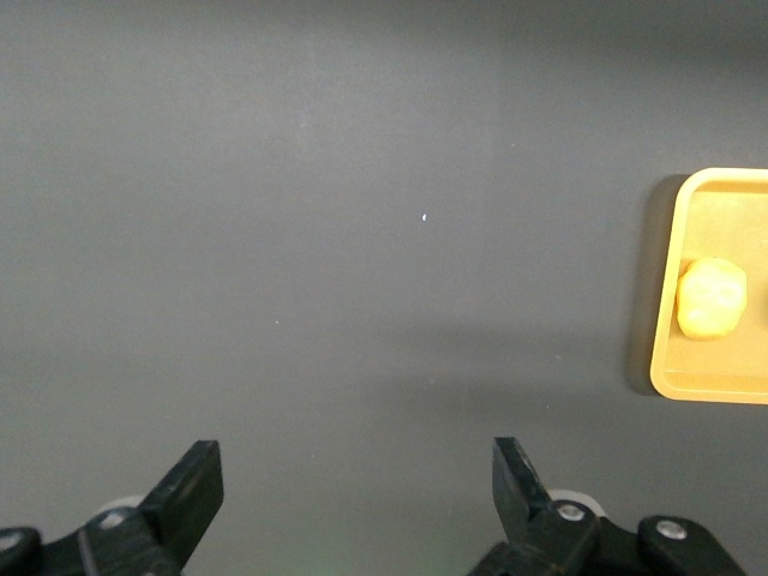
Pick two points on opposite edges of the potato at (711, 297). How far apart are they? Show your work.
Physical size ≈ 8.7 cm
Opposite edges: (711, 257), (711, 337)
Size in pixels = 337 - 257 = 80 px
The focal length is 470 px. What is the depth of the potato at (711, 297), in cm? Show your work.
Depth = focal length × physical size / size in pixels = 470 × 8.7 / 80 = 51.1 cm
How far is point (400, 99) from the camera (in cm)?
51.7
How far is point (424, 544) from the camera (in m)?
0.621
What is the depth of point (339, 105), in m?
0.521
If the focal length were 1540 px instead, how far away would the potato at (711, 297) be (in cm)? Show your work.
Depth = focal length × physical size / size in pixels = 1540 × 8.7 / 80 = 167.5 cm
